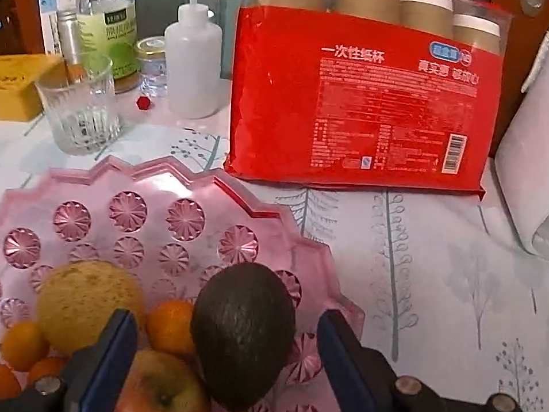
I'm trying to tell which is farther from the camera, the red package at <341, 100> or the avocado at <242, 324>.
I'd go with the red package.
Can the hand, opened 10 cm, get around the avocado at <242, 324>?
Yes.
